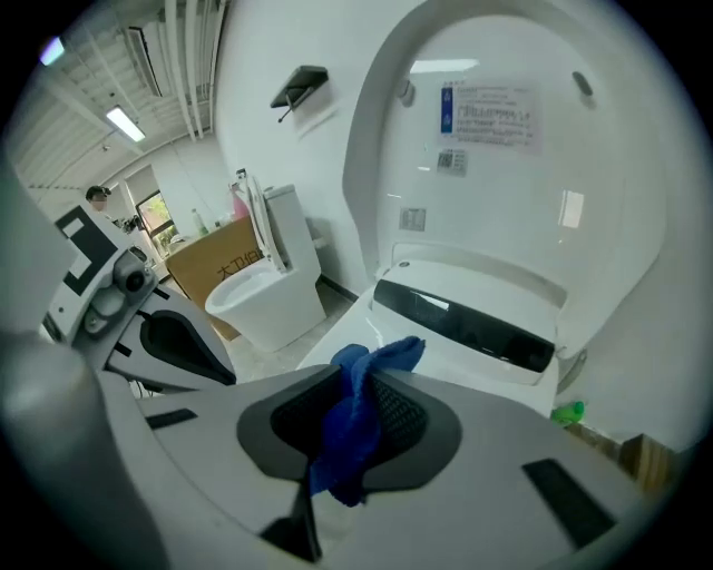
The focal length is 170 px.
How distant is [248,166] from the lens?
1.380 m

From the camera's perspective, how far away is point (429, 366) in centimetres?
23.5

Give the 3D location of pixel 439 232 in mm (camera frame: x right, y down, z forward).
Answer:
(142, -87, 259)

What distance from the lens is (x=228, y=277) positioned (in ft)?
2.737

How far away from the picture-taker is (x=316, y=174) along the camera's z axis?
661 mm

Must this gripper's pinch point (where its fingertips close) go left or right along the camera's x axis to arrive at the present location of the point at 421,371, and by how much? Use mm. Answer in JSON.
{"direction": "right", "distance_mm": 111}

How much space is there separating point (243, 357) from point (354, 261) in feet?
2.860

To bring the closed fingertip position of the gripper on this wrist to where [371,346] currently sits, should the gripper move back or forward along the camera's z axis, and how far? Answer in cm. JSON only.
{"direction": "forward", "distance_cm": 17.9}

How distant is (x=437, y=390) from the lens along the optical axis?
67 mm

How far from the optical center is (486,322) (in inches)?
7.66

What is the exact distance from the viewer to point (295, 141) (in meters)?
0.637

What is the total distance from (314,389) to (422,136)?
34.6cm

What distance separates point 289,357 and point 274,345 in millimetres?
104

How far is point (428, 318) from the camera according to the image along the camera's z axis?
9.59 inches

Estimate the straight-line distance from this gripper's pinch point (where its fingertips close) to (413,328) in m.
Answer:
0.185

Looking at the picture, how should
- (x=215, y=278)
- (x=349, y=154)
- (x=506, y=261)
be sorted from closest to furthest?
(x=506, y=261) < (x=349, y=154) < (x=215, y=278)

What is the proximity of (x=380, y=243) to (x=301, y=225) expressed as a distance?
45.2 centimetres

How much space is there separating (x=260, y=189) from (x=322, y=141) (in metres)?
0.299

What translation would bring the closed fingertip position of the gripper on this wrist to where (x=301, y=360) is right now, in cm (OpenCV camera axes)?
(-27.2, 34.3, 70.0)

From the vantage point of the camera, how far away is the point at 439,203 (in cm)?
24.1

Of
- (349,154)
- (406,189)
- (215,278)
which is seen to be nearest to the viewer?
(349,154)

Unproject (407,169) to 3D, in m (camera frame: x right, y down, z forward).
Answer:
(0.090, -0.197, 0.251)

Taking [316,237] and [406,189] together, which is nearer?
[406,189]

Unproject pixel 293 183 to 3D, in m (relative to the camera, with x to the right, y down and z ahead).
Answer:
(-0.357, -0.583, 0.857)

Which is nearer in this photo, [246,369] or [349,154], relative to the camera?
[349,154]

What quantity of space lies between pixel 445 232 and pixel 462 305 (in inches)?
4.81

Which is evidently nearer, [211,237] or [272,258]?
[272,258]
